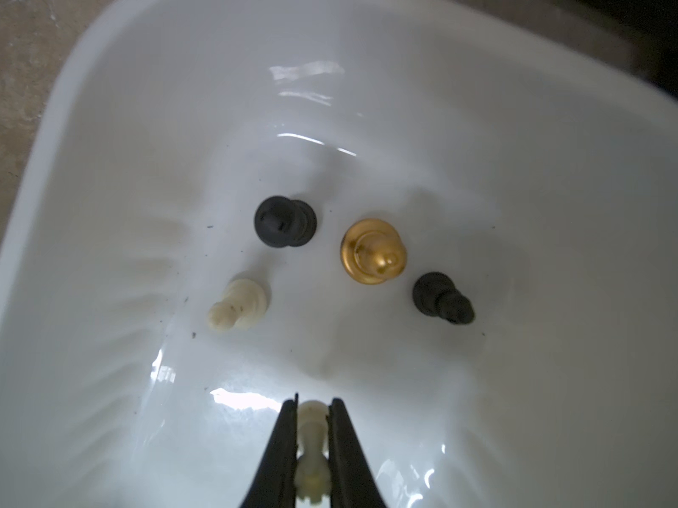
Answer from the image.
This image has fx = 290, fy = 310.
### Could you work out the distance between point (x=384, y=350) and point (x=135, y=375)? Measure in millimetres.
Roughly 110 millimetres.

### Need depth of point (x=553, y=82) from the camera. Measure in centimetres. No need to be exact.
Roughly 7 centimetres.

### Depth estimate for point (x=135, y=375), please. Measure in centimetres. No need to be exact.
Roughly 12 centimetres.

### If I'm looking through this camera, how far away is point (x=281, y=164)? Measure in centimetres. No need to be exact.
Roughly 12 centimetres.

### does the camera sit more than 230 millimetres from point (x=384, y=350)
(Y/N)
N.

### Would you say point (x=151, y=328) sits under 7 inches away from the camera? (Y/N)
Y.

